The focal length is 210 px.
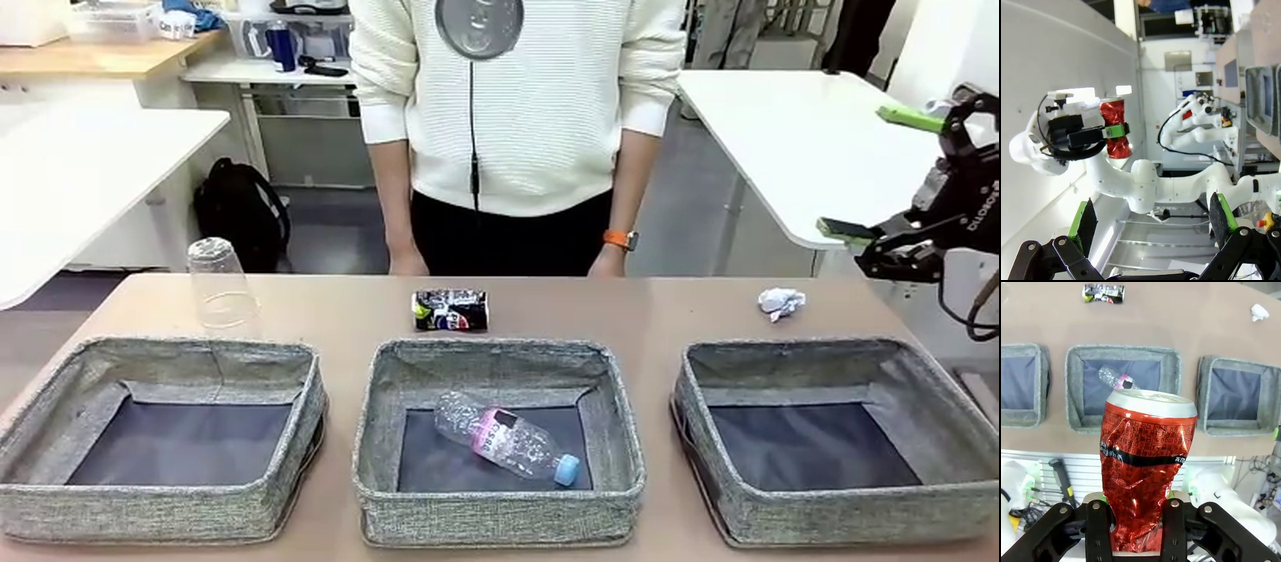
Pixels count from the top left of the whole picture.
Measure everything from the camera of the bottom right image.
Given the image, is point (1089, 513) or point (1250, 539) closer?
point (1250, 539)

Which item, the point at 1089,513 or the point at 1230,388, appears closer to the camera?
the point at 1089,513

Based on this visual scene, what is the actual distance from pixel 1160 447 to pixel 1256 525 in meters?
0.62

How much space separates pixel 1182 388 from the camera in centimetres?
60.9

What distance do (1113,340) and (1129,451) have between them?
517 mm

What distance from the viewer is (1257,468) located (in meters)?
1.79

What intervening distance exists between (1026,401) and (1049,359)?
141mm

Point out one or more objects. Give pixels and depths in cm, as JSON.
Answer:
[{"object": "red can", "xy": [1144, 474], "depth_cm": 10.1}]

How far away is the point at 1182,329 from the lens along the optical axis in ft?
1.86

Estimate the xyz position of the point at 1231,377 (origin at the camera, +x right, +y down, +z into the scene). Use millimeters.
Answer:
(287, -138, 617)

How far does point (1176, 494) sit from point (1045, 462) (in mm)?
747

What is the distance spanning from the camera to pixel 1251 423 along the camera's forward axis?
66.5 centimetres

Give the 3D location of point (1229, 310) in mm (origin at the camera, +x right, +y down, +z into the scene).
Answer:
(286, -353, 568)

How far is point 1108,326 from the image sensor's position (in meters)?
0.54

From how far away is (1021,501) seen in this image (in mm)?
693

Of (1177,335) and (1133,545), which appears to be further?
(1177,335)

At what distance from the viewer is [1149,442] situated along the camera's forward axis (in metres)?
0.10

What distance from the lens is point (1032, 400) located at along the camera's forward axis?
21.82 inches
